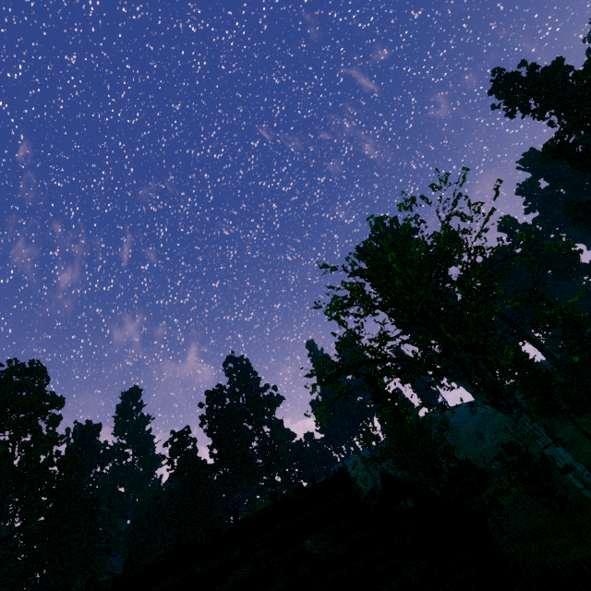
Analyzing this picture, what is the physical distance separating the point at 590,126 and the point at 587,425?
47.6 m

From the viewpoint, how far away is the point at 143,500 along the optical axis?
75.2 meters

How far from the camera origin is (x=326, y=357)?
1549 cm

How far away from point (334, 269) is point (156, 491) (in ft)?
297

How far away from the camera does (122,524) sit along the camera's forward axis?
257ft

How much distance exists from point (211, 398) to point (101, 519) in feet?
141

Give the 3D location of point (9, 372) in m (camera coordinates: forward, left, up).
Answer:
(54.97, 53.17, -14.34)

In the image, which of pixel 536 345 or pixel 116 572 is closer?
pixel 536 345

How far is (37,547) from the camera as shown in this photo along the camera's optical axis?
153 feet

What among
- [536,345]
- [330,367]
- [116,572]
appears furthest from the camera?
[116,572]

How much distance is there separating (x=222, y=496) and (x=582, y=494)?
204 ft

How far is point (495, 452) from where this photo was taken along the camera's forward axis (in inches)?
2462

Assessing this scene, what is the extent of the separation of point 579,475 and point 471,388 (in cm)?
382

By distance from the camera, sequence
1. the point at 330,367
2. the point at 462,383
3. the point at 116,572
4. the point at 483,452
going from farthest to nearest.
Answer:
the point at 116,572
the point at 483,452
the point at 330,367
the point at 462,383

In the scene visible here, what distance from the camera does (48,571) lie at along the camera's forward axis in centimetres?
4331

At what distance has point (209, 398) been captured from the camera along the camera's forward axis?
73.4 metres

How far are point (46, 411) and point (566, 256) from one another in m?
114

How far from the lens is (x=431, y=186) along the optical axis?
14594 millimetres

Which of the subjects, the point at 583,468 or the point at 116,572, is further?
the point at 116,572

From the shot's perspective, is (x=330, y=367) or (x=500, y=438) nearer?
(x=330, y=367)

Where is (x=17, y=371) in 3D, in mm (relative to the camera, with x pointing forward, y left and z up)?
(57750, 54411, -14889)

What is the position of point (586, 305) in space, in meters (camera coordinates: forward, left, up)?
(75.06, -74.01, -2.46)

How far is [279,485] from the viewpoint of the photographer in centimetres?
6988
